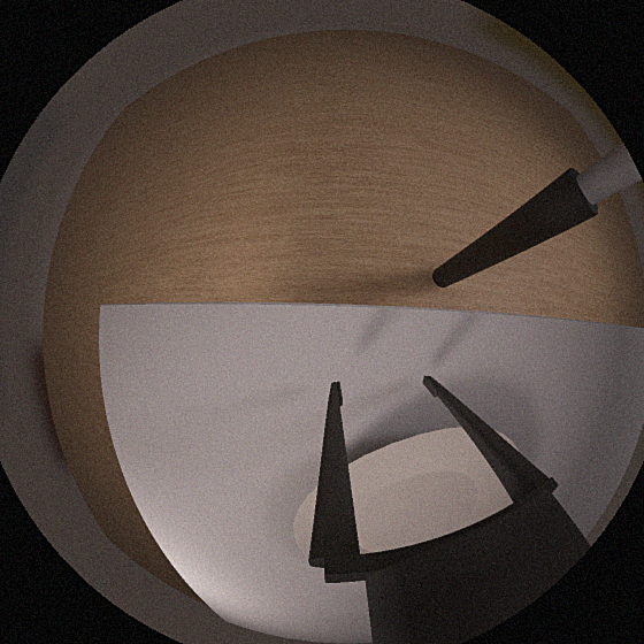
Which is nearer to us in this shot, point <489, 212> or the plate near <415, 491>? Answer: plate near <415, 491>
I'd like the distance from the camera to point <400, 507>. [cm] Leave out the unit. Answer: 14.5
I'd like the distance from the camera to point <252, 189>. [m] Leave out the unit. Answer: 0.914
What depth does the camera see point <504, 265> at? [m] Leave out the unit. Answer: 0.771
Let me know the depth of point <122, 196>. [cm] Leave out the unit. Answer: 107.0
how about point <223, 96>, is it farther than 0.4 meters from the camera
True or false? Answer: True
